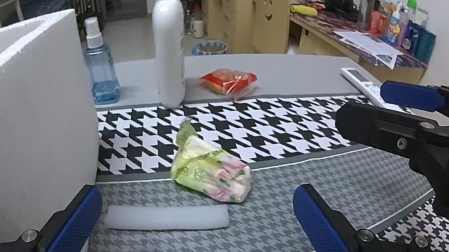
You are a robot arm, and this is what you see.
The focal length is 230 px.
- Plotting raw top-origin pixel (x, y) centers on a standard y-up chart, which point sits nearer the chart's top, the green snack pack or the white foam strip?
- the white foam strip
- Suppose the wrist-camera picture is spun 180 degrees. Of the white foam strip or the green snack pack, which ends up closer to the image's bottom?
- the green snack pack
